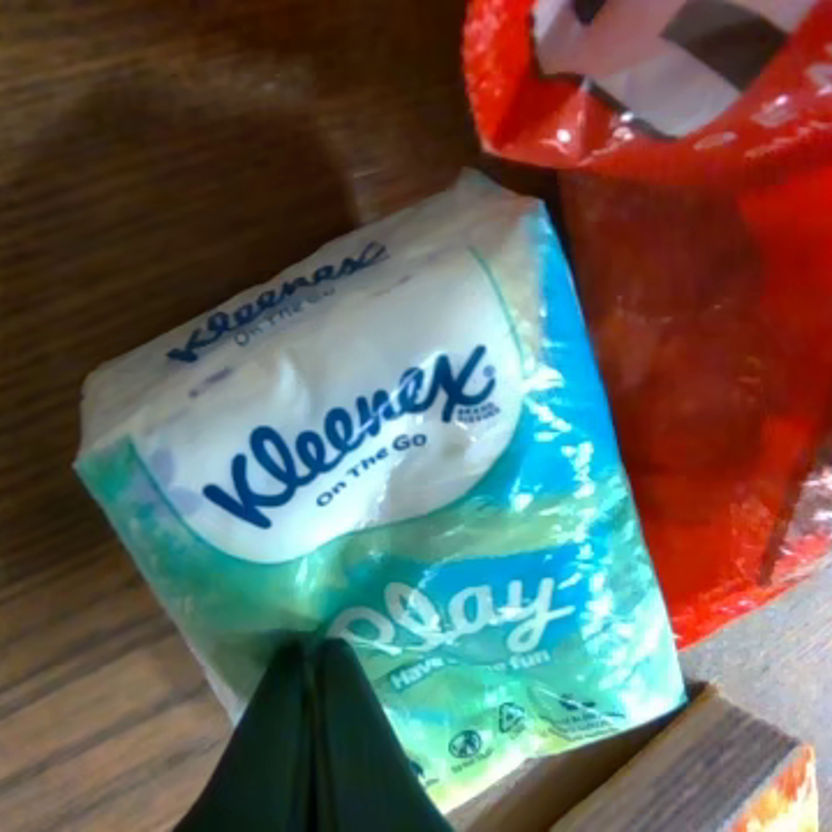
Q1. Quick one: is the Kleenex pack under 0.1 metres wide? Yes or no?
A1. Yes

